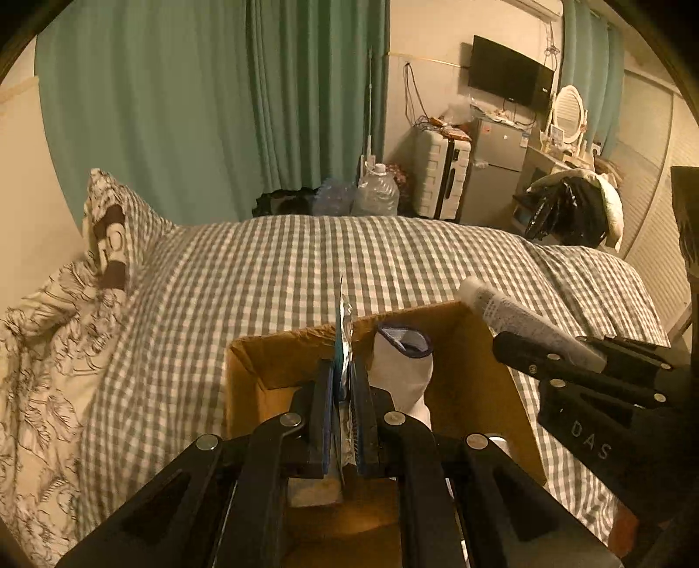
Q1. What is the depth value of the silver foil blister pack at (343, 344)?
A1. 12 centimetres

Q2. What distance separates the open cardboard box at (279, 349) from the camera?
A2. 19 centimetres

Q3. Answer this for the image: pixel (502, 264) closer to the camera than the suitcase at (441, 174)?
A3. yes

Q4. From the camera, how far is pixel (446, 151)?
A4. 117 centimetres

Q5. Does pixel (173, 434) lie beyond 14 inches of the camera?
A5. no

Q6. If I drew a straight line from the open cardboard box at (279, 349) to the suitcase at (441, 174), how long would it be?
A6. 143 centimetres

